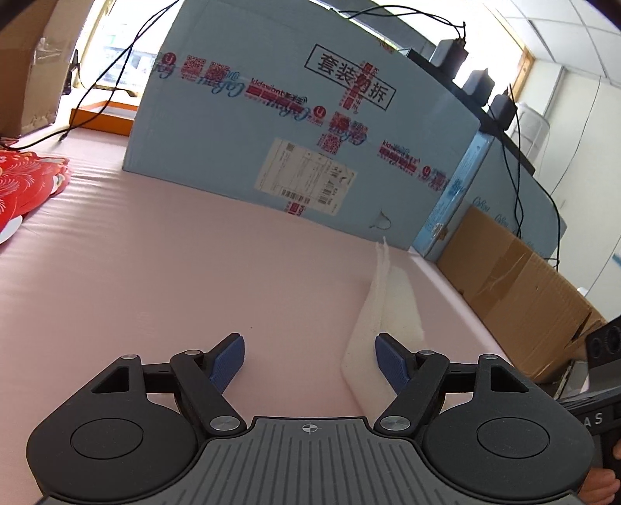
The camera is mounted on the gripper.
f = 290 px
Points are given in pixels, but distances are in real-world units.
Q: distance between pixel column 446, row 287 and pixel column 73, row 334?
They're about 0.499 m apart.

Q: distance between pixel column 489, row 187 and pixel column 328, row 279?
They're about 0.408 m apart.

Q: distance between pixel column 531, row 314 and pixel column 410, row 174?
They're about 0.281 m apart.

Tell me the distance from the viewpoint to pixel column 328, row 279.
Roughly 0.295 m.

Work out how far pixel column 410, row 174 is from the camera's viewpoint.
0.419 m from the camera.

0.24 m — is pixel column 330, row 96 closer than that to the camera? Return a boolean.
false

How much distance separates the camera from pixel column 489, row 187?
Depth: 0.471 m.

